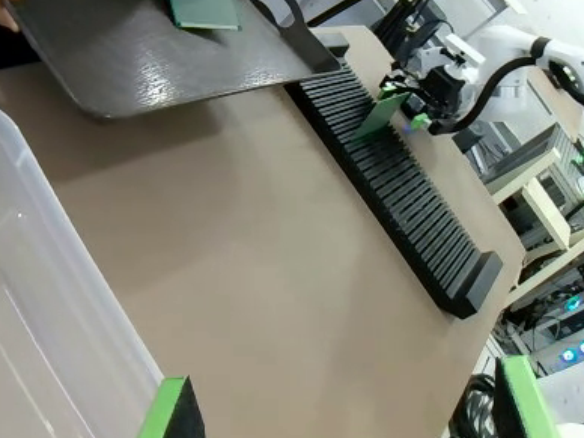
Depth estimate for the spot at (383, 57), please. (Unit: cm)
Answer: 107.5
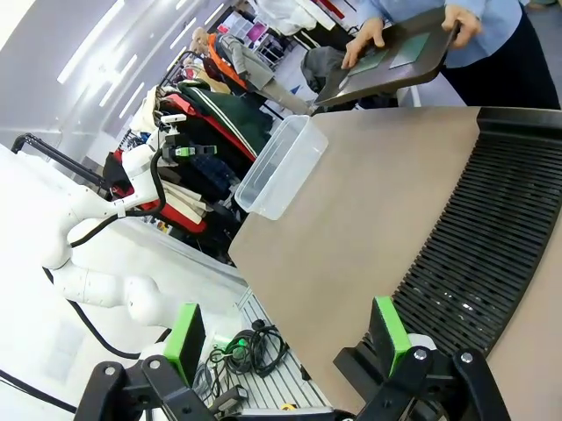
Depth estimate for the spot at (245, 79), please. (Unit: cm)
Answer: 319.4
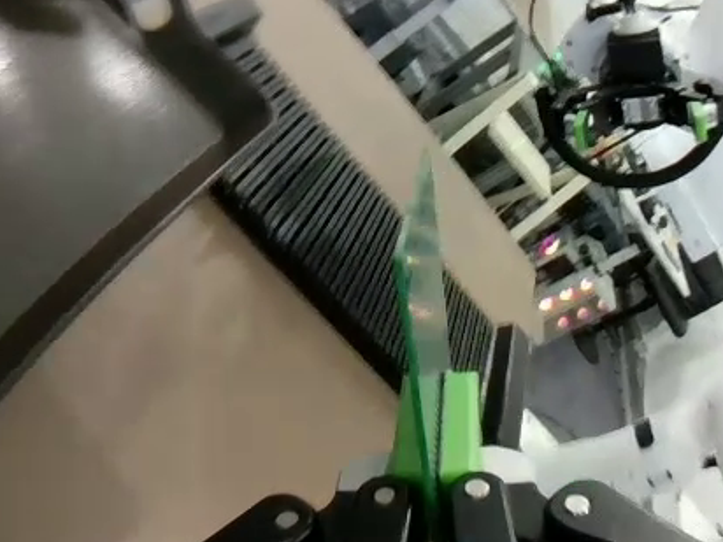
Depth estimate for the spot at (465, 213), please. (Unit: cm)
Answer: 82.9
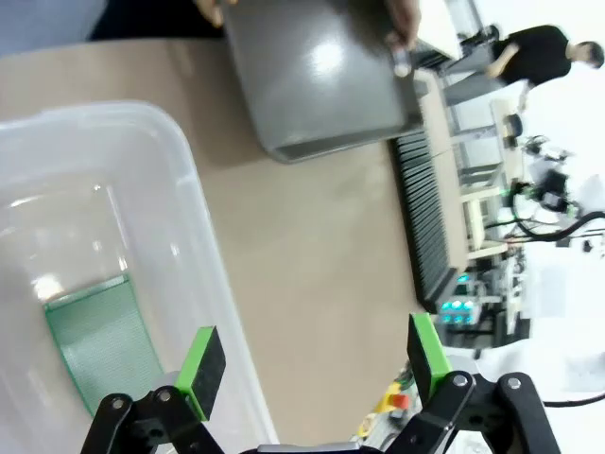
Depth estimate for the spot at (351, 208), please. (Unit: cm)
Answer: 51.0
